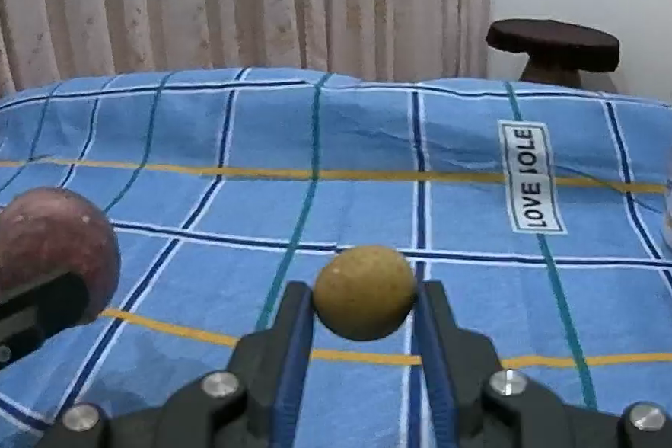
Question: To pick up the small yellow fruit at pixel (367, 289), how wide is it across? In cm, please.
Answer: 2.6cm.

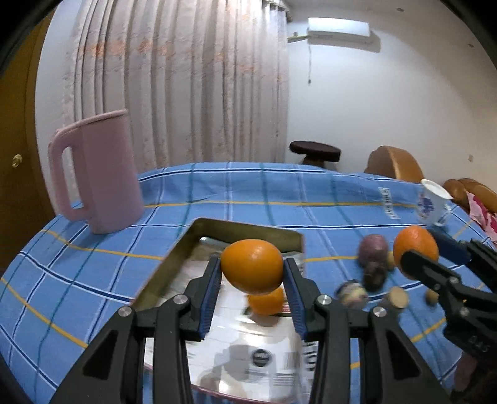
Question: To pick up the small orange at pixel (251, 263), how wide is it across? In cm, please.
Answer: 3.6cm.

